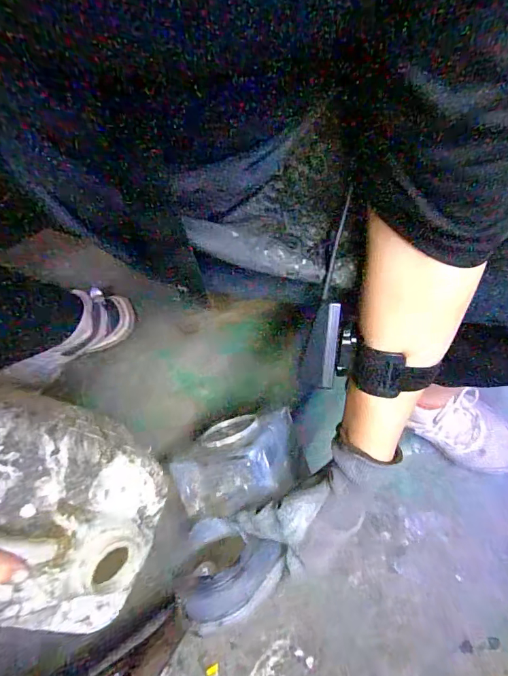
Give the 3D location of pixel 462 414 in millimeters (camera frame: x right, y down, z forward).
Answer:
(278, 104, 507)

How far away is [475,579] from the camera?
1.712 feet

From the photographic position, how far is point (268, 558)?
352 millimetres

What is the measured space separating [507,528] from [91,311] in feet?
2.215

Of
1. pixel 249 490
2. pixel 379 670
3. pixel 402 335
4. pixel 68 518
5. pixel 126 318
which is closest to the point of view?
pixel 402 335

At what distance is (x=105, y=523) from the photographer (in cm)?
33.6

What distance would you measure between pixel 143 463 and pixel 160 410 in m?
0.302

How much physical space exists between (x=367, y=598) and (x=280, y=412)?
0.315m

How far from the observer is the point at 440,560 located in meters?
0.538

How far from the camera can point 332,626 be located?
52.7 centimetres

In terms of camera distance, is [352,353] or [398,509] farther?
[398,509]

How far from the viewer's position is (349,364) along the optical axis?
1.009 ft

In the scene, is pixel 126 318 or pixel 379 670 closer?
pixel 379 670

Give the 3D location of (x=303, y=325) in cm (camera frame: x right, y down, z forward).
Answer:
(7.6, -1.6, 59.6)

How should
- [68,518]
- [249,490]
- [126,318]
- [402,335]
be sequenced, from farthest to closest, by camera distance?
1. [126,318]
2. [249,490]
3. [68,518]
4. [402,335]

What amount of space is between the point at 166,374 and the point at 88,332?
0.438ft

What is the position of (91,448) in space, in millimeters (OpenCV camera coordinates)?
(-137, 98, 375)

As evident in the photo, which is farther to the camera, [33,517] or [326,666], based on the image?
[326,666]

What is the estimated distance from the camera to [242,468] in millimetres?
378

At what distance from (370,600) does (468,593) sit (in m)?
0.139

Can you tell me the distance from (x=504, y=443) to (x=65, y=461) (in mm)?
526

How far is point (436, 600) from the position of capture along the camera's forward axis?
52.1 cm

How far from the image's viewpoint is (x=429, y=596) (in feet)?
1.718
